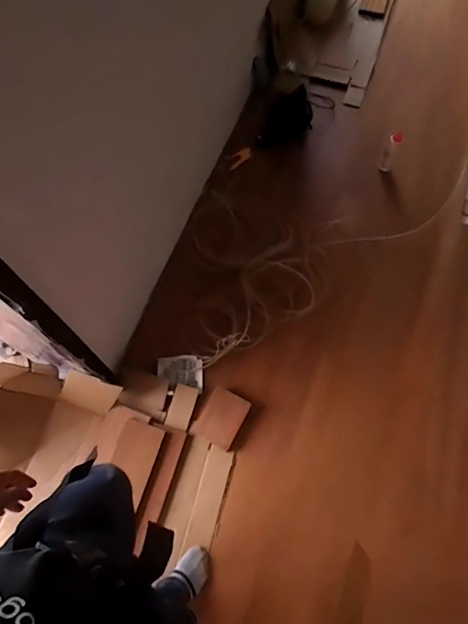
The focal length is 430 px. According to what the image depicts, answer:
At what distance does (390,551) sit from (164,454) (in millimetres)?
795

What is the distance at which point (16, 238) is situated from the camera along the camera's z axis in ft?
3.157

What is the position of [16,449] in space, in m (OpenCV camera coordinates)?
(-0.712, 0.449, 1.400)

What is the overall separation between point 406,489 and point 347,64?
84.98 inches

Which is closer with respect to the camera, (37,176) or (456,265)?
(37,176)

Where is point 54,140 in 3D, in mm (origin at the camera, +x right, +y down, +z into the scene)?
(-322, -307, 766)

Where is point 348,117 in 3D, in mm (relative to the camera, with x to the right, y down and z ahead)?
(592, -1008, 2217)

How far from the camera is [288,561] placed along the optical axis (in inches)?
55.01

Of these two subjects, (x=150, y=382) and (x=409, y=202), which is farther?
(x=409, y=202)

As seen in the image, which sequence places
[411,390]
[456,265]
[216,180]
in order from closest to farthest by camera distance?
[411,390] → [456,265] → [216,180]

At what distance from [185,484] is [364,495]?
60.3 centimetres

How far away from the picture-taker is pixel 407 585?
1.310 metres

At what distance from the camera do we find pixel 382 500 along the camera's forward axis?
4.667ft

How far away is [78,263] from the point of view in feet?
3.549

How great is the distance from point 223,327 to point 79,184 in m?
0.843

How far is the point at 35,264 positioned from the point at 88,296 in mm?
169

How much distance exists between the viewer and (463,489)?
1.404 m

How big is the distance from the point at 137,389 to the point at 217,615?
0.776 meters

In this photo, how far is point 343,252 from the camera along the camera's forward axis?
1.754m

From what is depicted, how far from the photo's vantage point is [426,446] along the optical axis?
1.460m

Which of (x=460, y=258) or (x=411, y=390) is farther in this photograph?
(x=460, y=258)

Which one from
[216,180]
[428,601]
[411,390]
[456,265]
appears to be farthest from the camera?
[216,180]

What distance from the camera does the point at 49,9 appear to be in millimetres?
519
